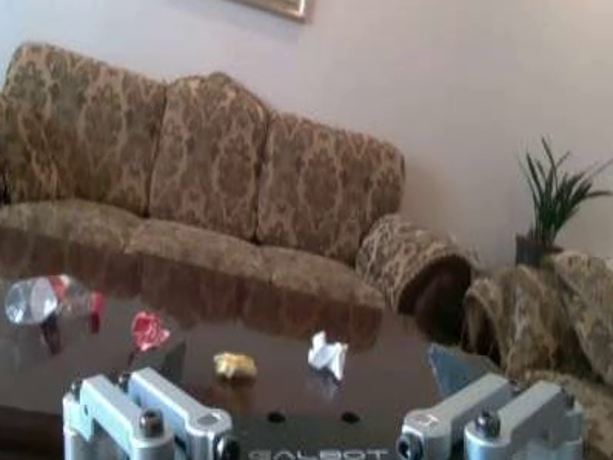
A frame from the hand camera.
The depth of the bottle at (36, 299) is 88.8 cm.
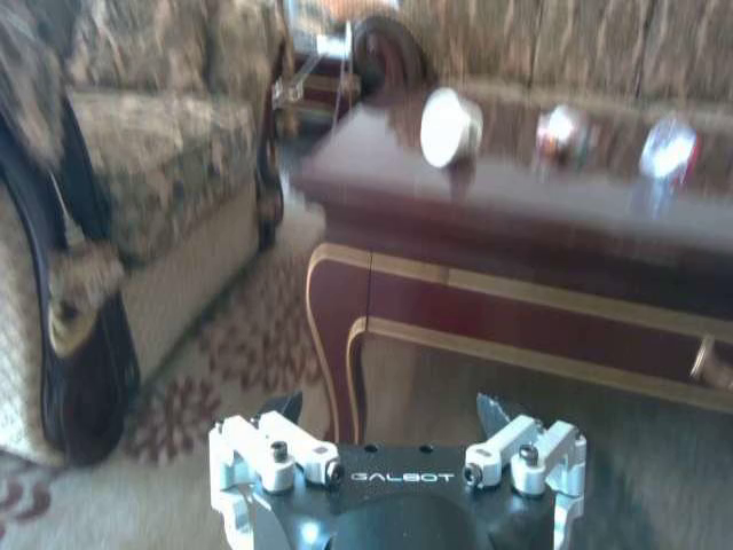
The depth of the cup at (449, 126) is 59.3 cm.
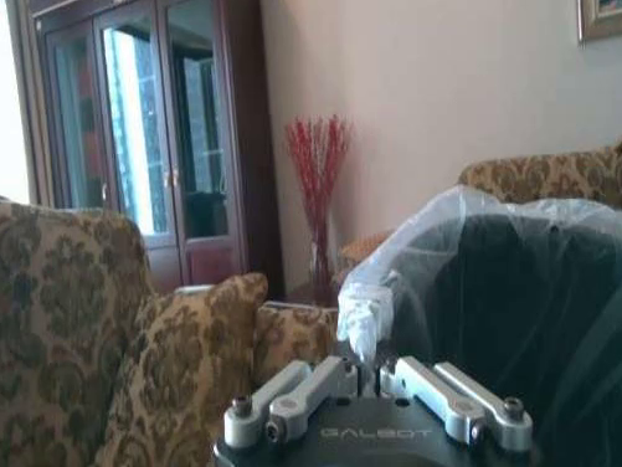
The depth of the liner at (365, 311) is 19.3 cm.
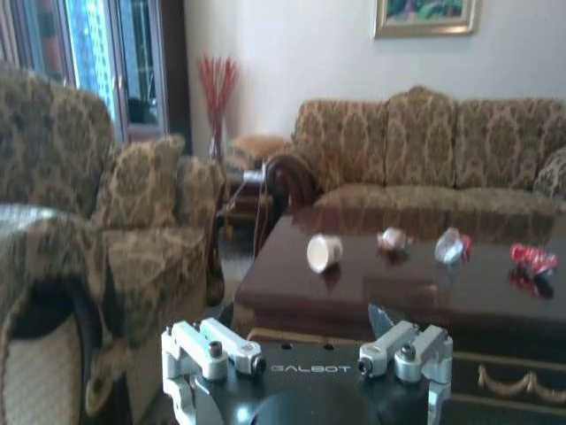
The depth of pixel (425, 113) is 224.8 cm.
